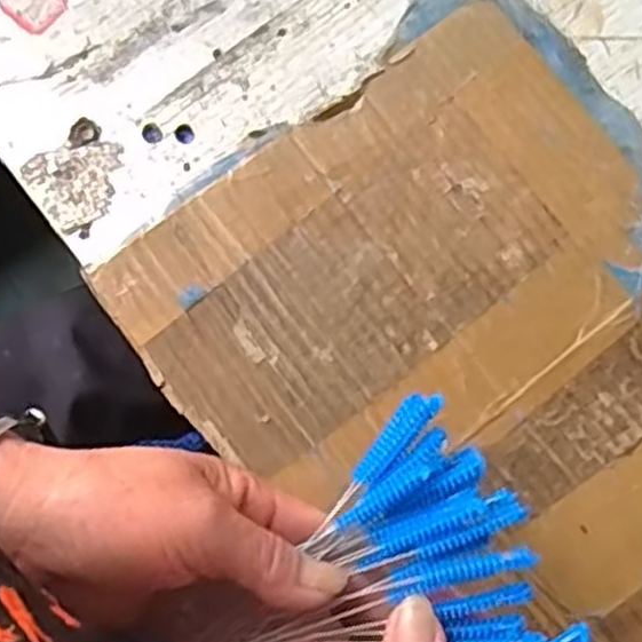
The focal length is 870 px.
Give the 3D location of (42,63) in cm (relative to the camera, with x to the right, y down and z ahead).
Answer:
(-12.4, -11.5, 38.0)

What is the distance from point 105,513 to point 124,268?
0.121m

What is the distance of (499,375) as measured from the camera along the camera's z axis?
0.370 m

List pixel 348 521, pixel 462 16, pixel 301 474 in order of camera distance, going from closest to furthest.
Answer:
pixel 348 521 < pixel 301 474 < pixel 462 16

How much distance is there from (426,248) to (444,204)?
2.2cm

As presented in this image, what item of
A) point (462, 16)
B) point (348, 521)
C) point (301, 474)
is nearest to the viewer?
point (348, 521)

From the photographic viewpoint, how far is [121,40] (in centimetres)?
38.6

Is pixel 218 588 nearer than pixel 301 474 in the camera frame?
Yes

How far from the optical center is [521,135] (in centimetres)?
38.8

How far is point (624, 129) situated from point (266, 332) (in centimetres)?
18.7

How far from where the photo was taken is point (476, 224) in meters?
0.380

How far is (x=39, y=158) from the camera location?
37.3 centimetres

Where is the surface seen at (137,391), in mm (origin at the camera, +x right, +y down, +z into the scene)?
(-93, 36, 440)

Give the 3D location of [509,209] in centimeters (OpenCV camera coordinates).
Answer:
(8.3, -4.9, 38.2)

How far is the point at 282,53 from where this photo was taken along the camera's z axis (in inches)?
15.42

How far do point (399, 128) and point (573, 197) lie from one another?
8.2cm

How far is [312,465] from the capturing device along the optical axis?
35.7 centimetres

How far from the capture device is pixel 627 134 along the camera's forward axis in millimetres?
395

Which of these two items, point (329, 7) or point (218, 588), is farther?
point (329, 7)

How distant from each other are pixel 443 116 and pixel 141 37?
0.142 metres

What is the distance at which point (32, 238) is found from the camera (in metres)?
0.982

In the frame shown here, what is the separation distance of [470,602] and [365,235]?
0.156 m
